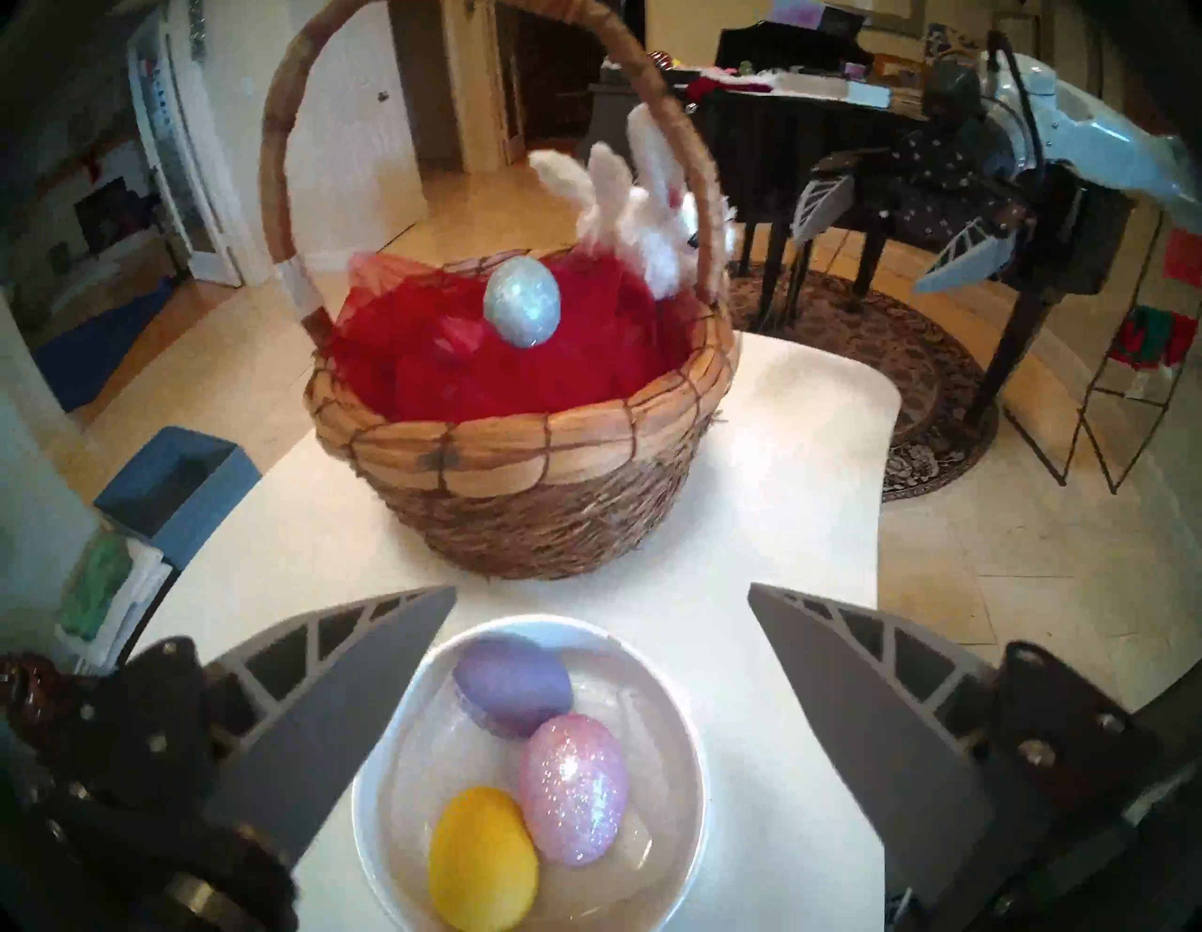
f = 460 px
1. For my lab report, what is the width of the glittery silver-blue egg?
Approx. 4.3 centimetres
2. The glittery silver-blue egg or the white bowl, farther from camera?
The glittery silver-blue egg
